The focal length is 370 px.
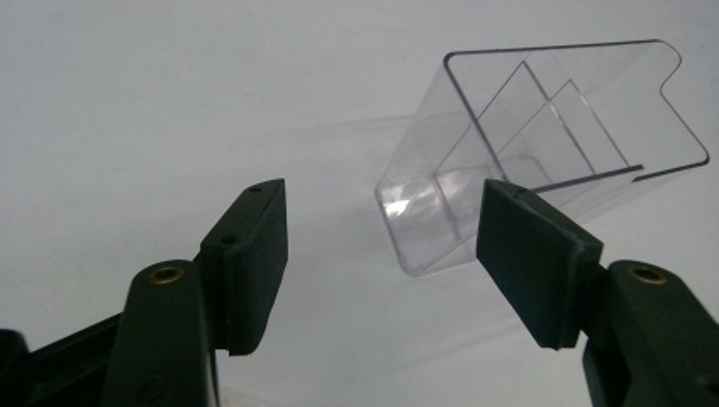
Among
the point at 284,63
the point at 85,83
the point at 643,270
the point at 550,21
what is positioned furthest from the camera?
the point at 550,21

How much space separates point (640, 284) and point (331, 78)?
0.743ft

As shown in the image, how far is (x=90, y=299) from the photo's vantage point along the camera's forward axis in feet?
0.55

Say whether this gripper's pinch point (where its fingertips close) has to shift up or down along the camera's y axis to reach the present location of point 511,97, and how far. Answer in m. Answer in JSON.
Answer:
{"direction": "up", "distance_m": 0.051}

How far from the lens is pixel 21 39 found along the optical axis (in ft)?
0.71

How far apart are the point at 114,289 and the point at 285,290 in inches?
3.12

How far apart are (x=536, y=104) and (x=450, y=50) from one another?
14.5cm

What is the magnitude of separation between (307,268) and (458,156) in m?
0.10

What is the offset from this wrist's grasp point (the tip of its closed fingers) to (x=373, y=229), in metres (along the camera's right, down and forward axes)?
(-0.002, 0.013, 0.102)

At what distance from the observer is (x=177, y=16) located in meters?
0.25

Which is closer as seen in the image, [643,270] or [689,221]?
[643,270]

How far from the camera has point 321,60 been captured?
0.26 meters

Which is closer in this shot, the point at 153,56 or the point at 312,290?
the point at 312,290

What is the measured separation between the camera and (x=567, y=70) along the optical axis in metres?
0.17

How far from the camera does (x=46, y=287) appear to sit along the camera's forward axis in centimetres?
16.6

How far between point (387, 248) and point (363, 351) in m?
0.06

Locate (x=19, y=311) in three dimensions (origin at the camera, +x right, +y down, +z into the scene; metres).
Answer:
(-0.149, 0.047, 0.160)

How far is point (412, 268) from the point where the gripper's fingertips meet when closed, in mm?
100

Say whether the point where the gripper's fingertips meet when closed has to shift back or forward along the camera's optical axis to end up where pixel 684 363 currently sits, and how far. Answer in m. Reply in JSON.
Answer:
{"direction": "back", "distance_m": 0.060}

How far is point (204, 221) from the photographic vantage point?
19.4cm

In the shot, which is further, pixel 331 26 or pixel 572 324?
pixel 331 26

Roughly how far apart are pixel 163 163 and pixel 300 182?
0.08m

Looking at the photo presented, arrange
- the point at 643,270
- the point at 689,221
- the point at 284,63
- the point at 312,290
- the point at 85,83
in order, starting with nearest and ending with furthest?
the point at 643,270, the point at 312,290, the point at 85,83, the point at 284,63, the point at 689,221

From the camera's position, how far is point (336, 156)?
0.23 metres

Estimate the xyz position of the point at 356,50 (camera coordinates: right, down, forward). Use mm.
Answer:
(-2, -114, 272)

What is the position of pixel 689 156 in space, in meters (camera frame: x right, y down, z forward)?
(0.156, -0.022, 0.173)

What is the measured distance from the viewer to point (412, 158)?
17.3 cm
